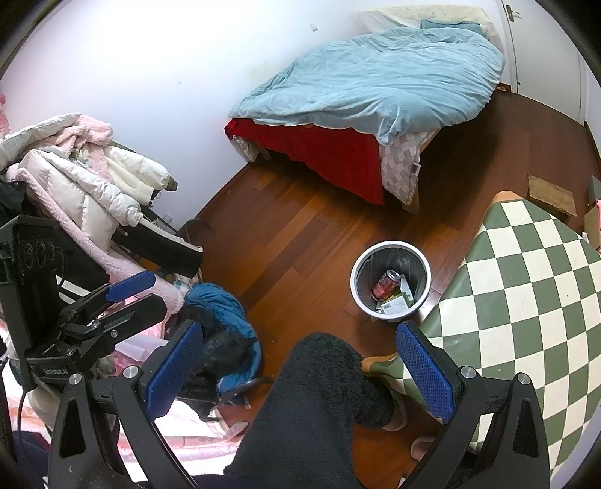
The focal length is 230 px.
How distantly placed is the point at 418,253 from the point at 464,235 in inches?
17.27

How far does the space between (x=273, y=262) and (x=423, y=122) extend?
973mm

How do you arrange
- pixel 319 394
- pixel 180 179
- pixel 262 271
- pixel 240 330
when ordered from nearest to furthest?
pixel 319 394 → pixel 240 330 → pixel 262 271 → pixel 180 179

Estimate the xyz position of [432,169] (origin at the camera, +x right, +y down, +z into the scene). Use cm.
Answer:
(75.1, -48.0, 108.0)

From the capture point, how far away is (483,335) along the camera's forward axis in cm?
31.7

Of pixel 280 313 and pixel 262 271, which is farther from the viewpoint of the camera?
pixel 262 271

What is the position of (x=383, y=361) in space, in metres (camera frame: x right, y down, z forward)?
(0.179, 0.225, 0.429)

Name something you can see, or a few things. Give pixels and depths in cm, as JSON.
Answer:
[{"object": "red drink can", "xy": [386, 285], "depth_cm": 75.3}]

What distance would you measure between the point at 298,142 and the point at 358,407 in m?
1.20

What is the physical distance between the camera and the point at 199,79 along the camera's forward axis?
4.098 feet

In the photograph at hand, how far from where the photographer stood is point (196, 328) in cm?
10.1

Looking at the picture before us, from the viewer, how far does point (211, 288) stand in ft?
3.39

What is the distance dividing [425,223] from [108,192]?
1259 mm

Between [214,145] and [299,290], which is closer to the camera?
[299,290]

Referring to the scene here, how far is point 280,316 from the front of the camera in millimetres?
1053

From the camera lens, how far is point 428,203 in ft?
3.26

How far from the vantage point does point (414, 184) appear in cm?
78.5

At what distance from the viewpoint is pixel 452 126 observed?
45.90 inches
